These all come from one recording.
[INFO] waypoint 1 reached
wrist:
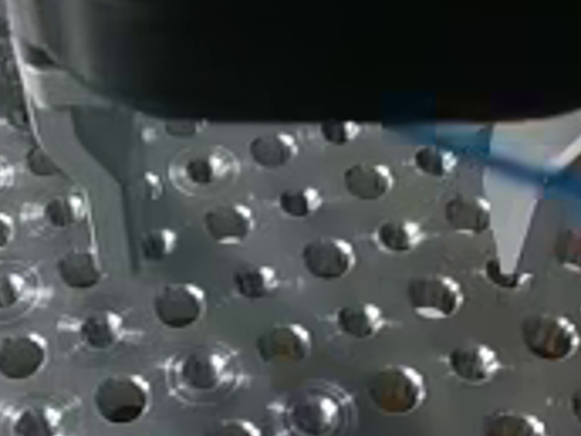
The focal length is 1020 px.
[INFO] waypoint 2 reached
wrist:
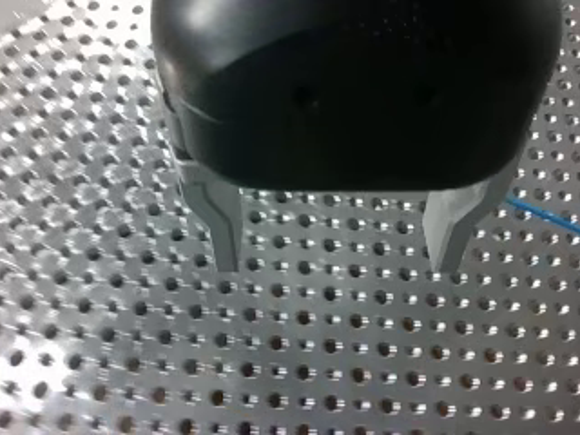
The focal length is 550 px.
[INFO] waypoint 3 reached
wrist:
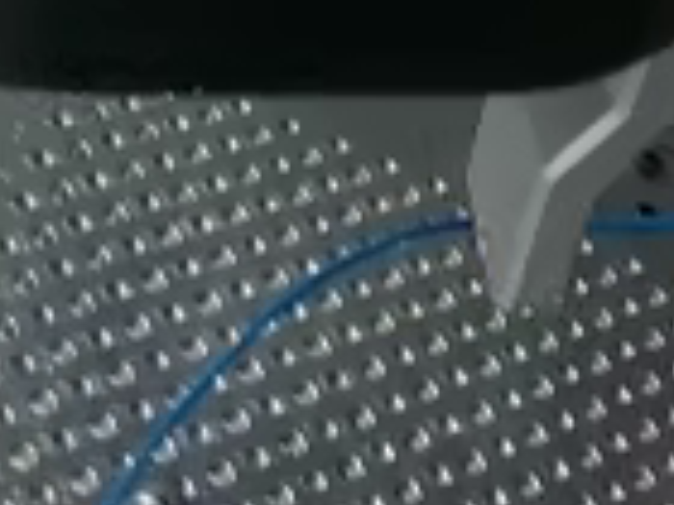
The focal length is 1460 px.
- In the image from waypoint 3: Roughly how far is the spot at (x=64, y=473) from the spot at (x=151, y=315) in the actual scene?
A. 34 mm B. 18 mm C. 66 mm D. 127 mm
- C
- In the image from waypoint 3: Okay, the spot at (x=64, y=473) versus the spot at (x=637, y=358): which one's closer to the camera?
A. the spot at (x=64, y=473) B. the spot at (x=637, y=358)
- A
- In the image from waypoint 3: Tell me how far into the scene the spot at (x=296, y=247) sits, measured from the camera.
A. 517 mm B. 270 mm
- A
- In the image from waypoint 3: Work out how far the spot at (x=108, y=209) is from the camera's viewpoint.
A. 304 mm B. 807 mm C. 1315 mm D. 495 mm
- D
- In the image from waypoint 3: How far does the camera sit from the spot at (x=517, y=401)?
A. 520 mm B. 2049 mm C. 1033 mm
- A
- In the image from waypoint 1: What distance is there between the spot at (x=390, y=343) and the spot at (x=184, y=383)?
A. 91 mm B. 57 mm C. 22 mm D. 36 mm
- D
